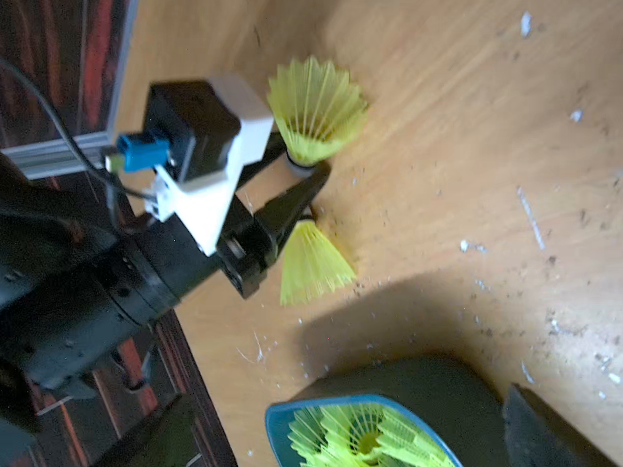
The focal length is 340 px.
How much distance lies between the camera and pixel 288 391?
44.0cm

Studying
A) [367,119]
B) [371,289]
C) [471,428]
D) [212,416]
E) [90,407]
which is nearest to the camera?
[471,428]

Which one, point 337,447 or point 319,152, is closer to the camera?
point 319,152

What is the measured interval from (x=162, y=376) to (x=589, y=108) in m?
0.838

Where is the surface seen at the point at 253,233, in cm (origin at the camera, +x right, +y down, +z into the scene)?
(-4.1, -0.1, 25.0)

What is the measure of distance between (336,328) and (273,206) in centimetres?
13.2

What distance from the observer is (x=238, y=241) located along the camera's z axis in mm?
244

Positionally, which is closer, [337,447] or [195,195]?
[195,195]

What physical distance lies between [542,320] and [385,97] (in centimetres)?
15.1

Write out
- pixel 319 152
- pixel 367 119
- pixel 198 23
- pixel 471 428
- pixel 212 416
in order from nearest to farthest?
pixel 471 428
pixel 367 119
pixel 319 152
pixel 198 23
pixel 212 416

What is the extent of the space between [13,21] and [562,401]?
71.2cm

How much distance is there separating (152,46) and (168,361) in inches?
23.62

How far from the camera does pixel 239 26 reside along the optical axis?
29.5 cm

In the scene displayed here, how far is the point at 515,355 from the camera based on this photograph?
19.5 centimetres

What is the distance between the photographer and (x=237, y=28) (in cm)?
29.7

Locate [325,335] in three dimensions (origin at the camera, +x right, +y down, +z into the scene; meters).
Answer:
(0.016, 0.093, 0.338)

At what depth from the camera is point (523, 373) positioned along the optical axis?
0.194 m

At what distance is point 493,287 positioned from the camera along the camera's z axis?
7.59 inches

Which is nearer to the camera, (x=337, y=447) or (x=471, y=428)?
(x=471, y=428)

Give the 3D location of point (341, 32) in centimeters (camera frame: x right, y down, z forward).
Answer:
(2.1, -12.4, 21.7)

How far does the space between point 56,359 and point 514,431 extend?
23.2 cm

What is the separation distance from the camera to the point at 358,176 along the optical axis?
0.244 m

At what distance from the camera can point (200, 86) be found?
17.0 centimetres
